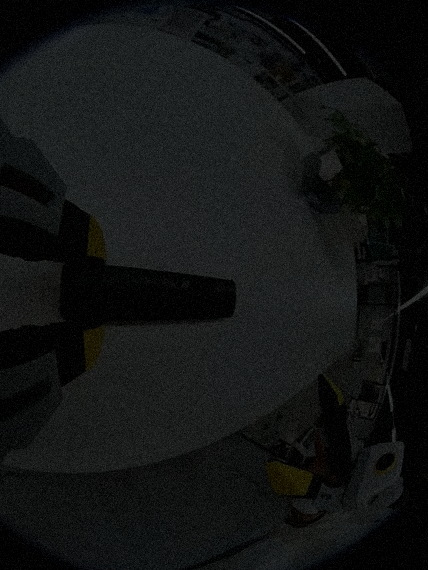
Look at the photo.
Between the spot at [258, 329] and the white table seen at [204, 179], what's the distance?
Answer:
Around 0.19 m, point to point.
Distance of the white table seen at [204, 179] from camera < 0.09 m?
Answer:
no
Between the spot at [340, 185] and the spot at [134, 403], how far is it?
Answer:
I get 0.61 m.
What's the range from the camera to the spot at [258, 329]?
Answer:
0.23 m or so.
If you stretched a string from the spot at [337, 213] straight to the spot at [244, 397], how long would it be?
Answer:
roughly 0.48 m
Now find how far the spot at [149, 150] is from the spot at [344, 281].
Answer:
Around 0.81 m, point to point.
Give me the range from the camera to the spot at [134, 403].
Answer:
Depth: 0.14 m.
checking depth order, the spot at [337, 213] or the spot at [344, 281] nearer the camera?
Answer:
It looks like the spot at [337, 213] is nearer.
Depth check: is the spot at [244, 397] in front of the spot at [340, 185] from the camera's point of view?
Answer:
yes
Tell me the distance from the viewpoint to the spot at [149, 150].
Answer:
Its depth is about 0.14 m.
